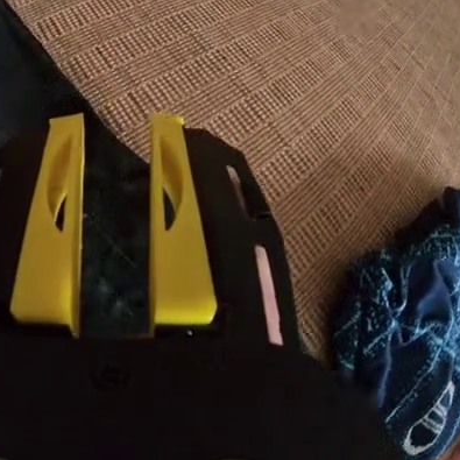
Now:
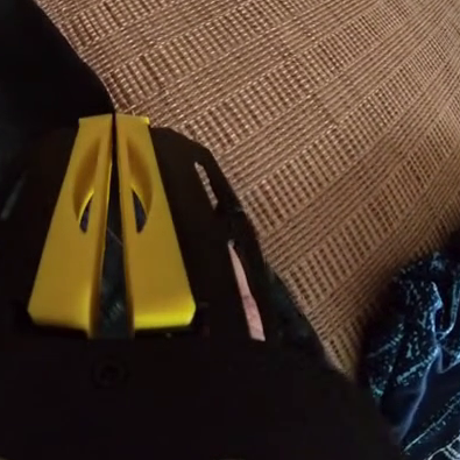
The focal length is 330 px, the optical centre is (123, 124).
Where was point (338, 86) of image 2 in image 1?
[289, 116]
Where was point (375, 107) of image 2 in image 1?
[321, 132]
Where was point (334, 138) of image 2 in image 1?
[288, 157]
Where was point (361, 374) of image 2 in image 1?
[331, 353]
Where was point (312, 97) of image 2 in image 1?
[268, 125]
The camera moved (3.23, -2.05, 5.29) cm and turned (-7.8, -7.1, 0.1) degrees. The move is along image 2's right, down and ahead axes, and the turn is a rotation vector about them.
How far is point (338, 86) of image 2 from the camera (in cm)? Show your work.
Match in image 1: (289, 116)
Lens distortion: too large to triangulate
Depth ≈ 27.3 cm
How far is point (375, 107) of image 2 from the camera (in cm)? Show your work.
Match in image 1: (321, 132)
Lens distortion: too large to triangulate
Depth ≈ 26.6 cm
